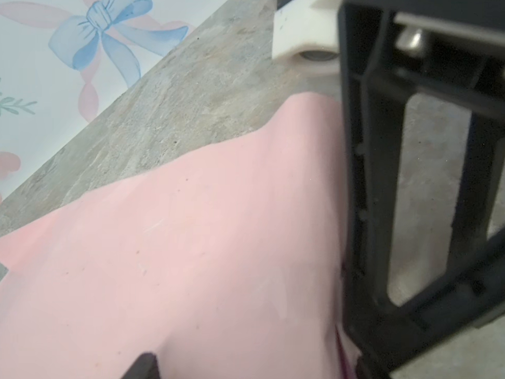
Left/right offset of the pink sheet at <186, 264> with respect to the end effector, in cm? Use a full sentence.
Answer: Measured sideways from the fingers, the position of the pink sheet at <186, 264> is 2.4 cm left.
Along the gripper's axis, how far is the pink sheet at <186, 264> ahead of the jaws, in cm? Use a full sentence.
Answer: To be level with the pink sheet at <186, 264>, the gripper must still advance 2.3 cm.
